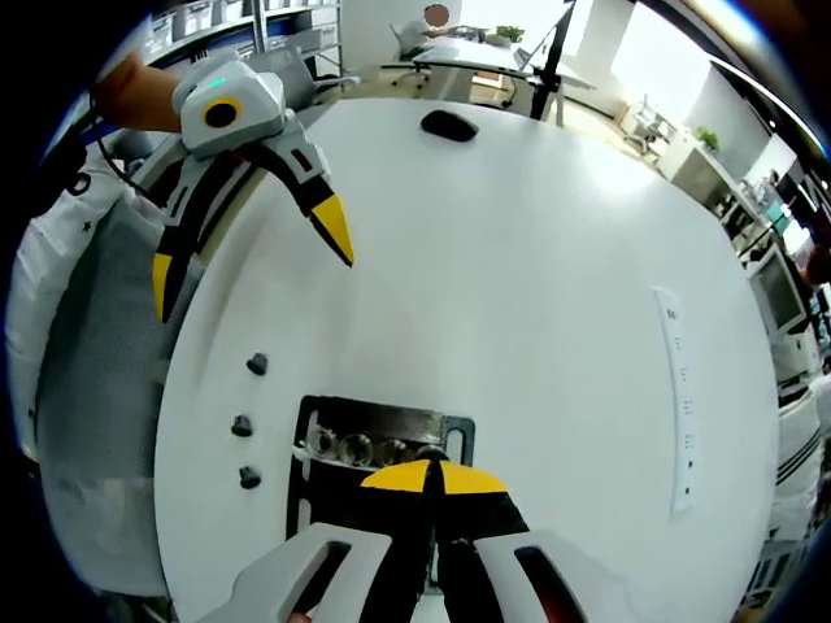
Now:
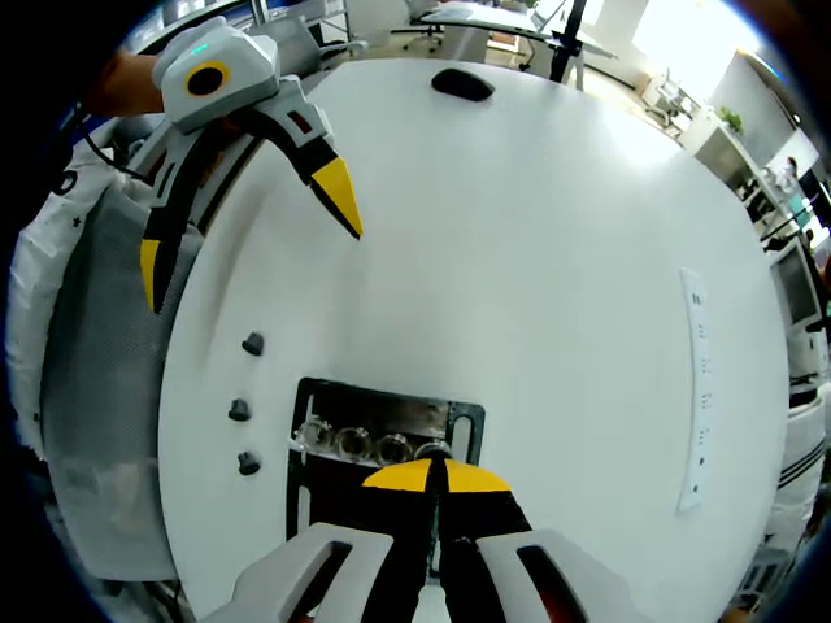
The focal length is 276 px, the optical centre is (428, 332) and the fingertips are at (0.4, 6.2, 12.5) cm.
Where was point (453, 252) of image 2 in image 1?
[438, 278]
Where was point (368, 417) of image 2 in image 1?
[369, 425]
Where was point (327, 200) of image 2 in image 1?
[325, 232]
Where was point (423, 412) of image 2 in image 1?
[420, 420]
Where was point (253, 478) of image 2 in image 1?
[254, 492]
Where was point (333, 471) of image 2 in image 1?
[335, 477]
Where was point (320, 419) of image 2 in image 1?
[325, 428]
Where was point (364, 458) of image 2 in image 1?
[365, 464]
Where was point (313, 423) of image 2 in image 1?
[319, 431]
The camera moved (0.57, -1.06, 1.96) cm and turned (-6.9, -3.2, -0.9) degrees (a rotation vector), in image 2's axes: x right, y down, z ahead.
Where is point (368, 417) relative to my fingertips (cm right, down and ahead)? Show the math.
Match in image 1: (369, 425)
Lens distortion: small
With the camera's turn undone = (369, 425) rotated by (6.9, 3.2, 0.9) degrees = (385, 388)
Disparity in y = 388 - 417 = -29 px
Pixels from centre = 388 - 332 = 56 px
Depth = (focal length * move down - pixels from centre * move ahead) / disparity = (276 * (-1.06) - 56 * 1.96) / (-29) = (-292.56 - 109.76) / (-29) = -402.32 / (-29) = 13.9 cm
Right of the camera: about -3.2 cm
Down from the camera: about 4.5 cm
From the fingertips = (right, down, depth) - fingertips = (-3.2, 4.5, 13.9) - (0.4, 6.2, 12.5) = (-3.6, -1.7, 1.4) cm
Would the fingertips close on that exact spot? maybe
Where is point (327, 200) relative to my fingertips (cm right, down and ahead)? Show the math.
Match in image 1: (325, 232)
Lens distortion: too large to triangulate
Estimated depth: about 13.6 cm
Right of the camera: about -5.7 cm
Down from the camera: about -7.5 cm
From the fingertips = (right, down, depth) - fingertips = (-5.7, -7.5, 13.6) - (0.4, 6.2, 12.5) = (-6.1, -13.7, 1.1) cm
Would the fingertips close on that exact spot? no
